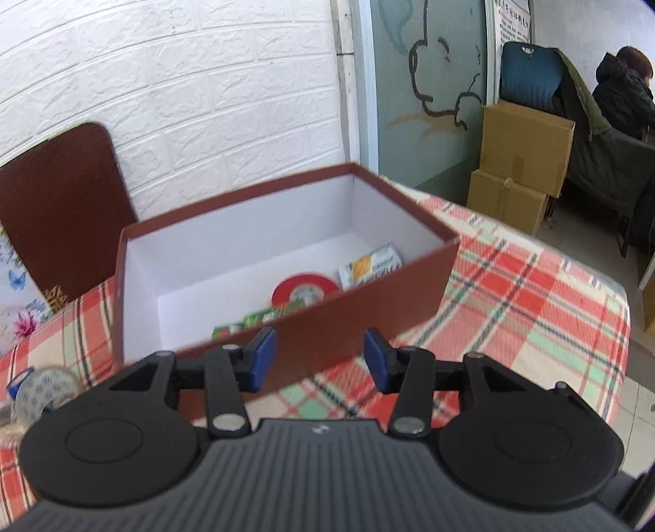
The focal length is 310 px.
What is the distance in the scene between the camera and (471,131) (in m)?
0.979

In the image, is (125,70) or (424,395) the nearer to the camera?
(424,395)

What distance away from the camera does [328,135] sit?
1.898ft

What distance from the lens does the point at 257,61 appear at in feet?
1.345

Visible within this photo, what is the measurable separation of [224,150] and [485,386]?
0.482 m

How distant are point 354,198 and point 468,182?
38.90 inches

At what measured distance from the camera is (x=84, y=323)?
294 mm

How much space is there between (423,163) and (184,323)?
790 millimetres

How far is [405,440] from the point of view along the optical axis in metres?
0.055

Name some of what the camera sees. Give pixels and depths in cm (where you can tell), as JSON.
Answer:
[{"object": "red tape roll", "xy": [304, 289], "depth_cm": 29.5}, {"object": "brown box", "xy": [282, 327]}, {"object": "green packet", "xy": [261, 319]}, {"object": "white-and-yellow packet", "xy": [372, 266], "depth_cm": 29.4}, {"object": "plaid-covered counter", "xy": [512, 294], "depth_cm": 27.5}]

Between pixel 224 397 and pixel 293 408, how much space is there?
168 mm

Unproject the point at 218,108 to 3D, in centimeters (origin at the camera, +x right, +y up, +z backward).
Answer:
(-15.4, 24.3, -41.0)

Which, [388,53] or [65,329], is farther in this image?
[388,53]

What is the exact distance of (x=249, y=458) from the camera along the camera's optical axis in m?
0.049

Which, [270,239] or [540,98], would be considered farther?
[540,98]

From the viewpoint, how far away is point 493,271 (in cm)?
30.6

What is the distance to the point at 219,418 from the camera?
0.062 meters

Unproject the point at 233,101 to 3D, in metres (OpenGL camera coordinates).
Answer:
(-0.135, 0.260, -0.420)
